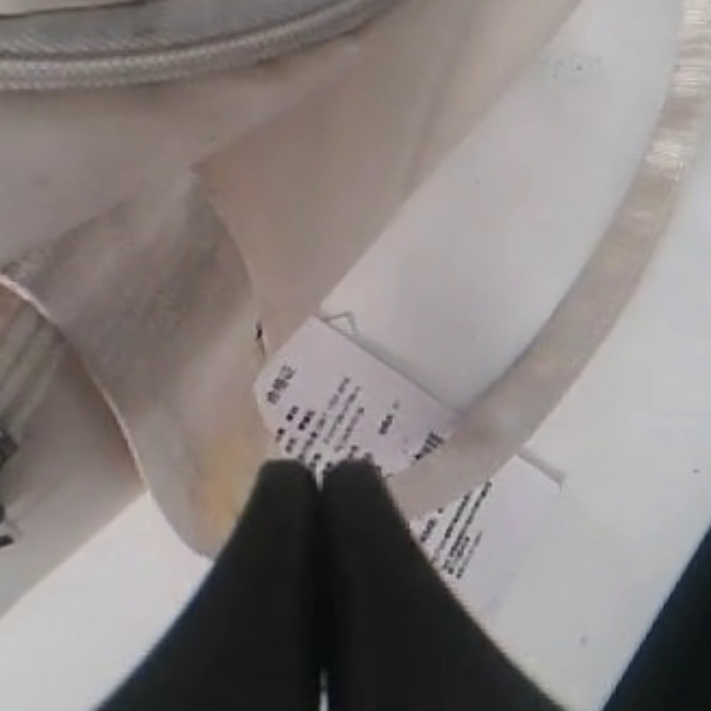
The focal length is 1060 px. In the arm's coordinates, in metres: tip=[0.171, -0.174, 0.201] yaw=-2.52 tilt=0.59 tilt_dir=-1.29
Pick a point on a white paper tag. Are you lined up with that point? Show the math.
White paper tag: pixel (332, 402)
Spot straight below the gripper: (156, 494)
Gap right in the picture ≈ 0.051 m
Gap up in the picture ≈ 0.027 m
Picture right, in the arm's axes = (cos(yaw), sin(yaw)) = (cos(-2.52), sin(-2.52)) = (-0.813, -0.582)
Picture up, in the arm's axes = (-sin(yaw), cos(yaw)) = (0.582, -0.813)
Move = gap right × picture right + gap up × picture up = 0.051 × (-0.813, -0.582) + 0.027 × (0.582, -0.813) = (-0.026, -0.052) m
New position = tip + move = (0.171, -0.174) + (-0.026, -0.052) = (0.145, -0.226) m
Distance to move = √((-0.026)² + (-0.052)²) = 0.058 m
Lined up (within 0.02 m)? 0.058 ≥ 0.02, so no
